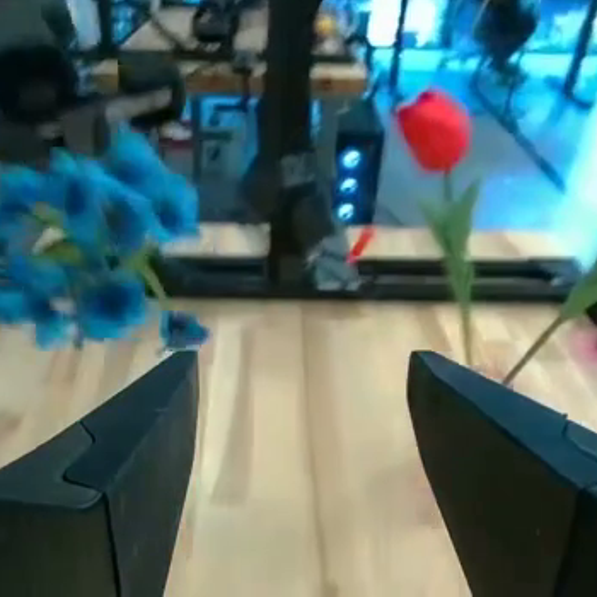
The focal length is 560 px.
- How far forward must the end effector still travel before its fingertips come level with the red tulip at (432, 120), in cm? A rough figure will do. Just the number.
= 22
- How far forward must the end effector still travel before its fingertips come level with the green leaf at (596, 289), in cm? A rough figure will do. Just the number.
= 22
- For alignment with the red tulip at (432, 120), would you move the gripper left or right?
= right
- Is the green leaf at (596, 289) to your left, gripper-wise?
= nope
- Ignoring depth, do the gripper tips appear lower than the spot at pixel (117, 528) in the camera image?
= nope
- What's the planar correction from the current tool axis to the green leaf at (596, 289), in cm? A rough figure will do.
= right: 19 / down: 7
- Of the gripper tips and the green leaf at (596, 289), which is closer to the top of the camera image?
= the green leaf at (596, 289)
